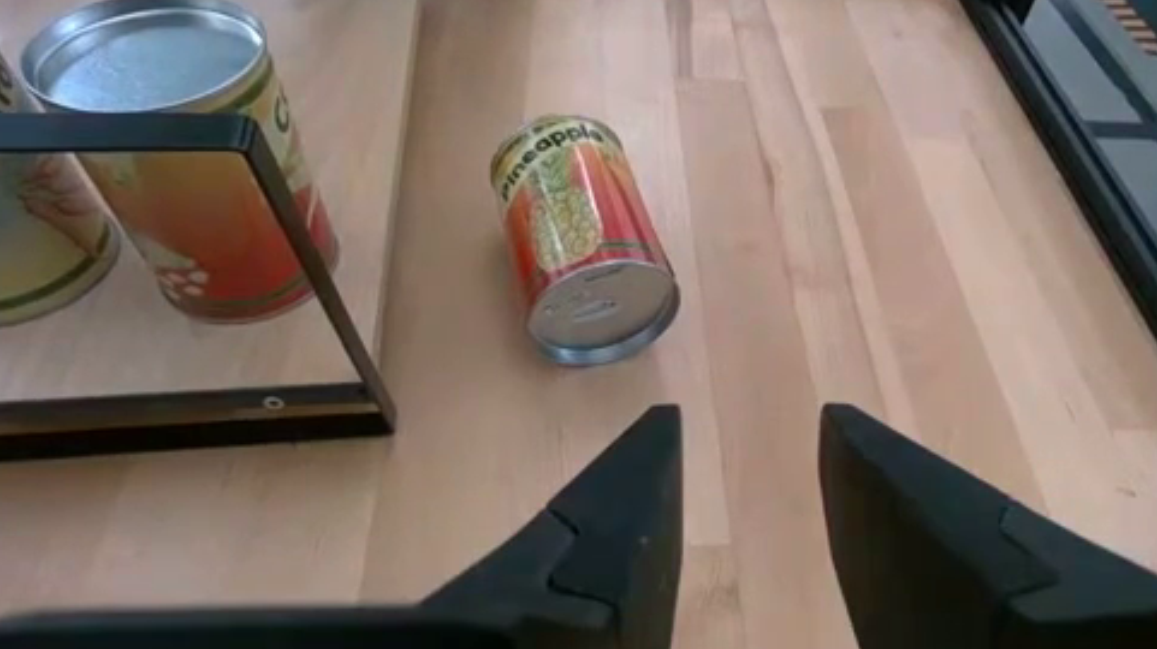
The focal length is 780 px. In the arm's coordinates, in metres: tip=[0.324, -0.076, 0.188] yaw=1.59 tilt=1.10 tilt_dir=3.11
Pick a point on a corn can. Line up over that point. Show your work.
Corn can: pixel (20, 241)
Going straight down, the gripper lands: below the picture
Offset right in the picture ≈ -0.234 m
Offset up in the picture ≈ 0.137 m
Picture right, in the arm's axes = (cos(yaw), sin(yaw)) = (cos(1.59), sin(1.59)) = (-0.019, 1.000)
Picture up, in the arm's axes = (-sin(yaw), cos(yaw)) = (-1.000, -0.019)
Move = offset right · picture right + offset up · picture up = -0.234 · (-0.019, 1.000) + 0.137 · (-1.000, -0.019) = (-0.133, -0.237) m
Goal = tip + move = (0.324, -0.076) + (-0.133, -0.237) = (0.191, -0.313) m
Distance to move = √((-0.133)² + (-0.237)²) = 0.272 m
Lined up before the move (within 0.02 m)? 0.272 ≥ 0.02, so no
